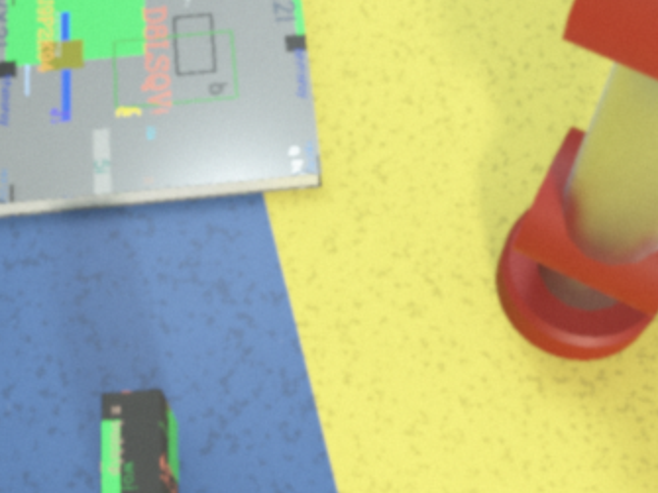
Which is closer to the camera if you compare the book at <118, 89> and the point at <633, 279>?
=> The point at <633, 279>
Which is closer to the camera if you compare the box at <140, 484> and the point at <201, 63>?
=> The box at <140, 484>
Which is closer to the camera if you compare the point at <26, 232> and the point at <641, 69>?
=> The point at <641, 69>
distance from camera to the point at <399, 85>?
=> 74.4 cm
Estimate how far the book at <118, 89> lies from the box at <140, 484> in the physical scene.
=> 26.1 cm
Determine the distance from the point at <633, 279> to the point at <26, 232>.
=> 35.7 cm
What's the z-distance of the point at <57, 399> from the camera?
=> 66.3 cm
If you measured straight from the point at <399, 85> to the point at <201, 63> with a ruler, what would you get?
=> 12.7 cm
